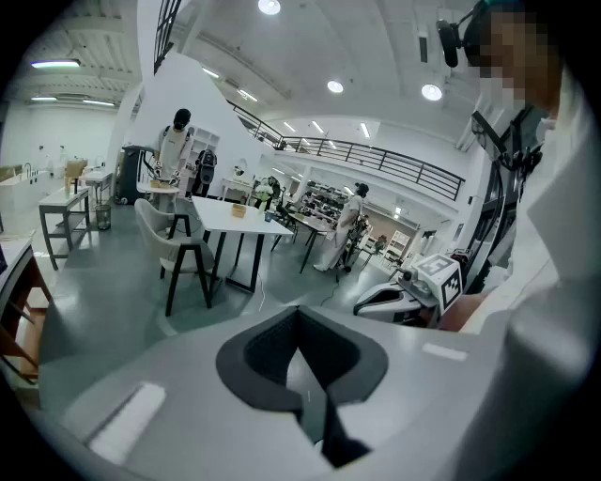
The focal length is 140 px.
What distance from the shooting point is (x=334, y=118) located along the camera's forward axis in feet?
15.337

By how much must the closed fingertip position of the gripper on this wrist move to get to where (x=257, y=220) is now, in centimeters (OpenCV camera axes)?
(-33.7, -20.5, 104.8)

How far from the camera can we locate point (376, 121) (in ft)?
12.858

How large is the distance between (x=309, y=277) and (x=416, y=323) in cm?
200.2

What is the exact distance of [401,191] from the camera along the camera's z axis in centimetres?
361.6

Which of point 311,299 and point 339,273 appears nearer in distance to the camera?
point 311,299

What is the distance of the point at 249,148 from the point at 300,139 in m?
2.578

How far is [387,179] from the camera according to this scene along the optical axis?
3.825 m

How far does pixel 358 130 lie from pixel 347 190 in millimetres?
2550

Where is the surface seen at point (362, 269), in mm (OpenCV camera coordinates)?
(1722, 808, 3469)

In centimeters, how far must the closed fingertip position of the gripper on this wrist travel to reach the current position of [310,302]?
166.5

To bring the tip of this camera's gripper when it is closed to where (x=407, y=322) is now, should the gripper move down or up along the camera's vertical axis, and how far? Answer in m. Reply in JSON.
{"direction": "down", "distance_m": 0.082}

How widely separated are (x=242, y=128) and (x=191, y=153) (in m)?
1.861

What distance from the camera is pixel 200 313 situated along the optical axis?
92.1 cm

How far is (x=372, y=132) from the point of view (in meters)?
4.348

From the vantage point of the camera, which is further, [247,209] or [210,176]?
[210,176]

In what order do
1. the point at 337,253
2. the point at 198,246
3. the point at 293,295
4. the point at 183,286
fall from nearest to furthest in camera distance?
the point at 198,246 → the point at 183,286 → the point at 293,295 → the point at 337,253

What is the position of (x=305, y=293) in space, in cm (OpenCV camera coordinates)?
(10.8, 70.1, 172.3)

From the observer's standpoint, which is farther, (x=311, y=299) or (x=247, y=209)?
(x=311, y=299)

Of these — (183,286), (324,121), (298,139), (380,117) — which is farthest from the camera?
(298,139)

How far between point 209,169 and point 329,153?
173.94 inches

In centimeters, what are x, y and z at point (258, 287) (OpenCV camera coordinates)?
(-42.9, 54.5, 151.0)

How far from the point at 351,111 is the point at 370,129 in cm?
100.0

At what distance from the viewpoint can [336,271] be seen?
8.849 feet

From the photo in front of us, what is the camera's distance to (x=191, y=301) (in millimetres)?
973

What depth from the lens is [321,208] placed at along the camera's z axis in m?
5.366

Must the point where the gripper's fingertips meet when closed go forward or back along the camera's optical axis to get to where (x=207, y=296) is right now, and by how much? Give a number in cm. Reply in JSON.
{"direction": "forward", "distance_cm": 82.6}
